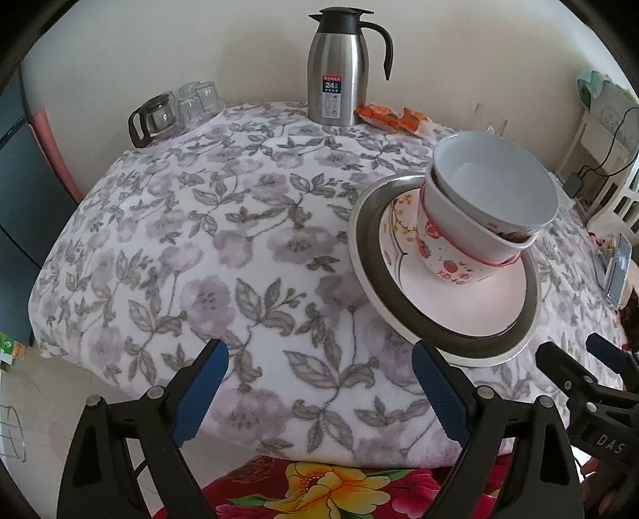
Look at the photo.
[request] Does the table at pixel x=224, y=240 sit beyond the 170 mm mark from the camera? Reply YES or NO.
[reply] YES
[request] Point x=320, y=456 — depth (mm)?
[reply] about 172 mm
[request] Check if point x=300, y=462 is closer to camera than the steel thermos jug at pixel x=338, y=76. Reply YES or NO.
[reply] YES
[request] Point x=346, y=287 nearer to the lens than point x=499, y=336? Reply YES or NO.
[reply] NO
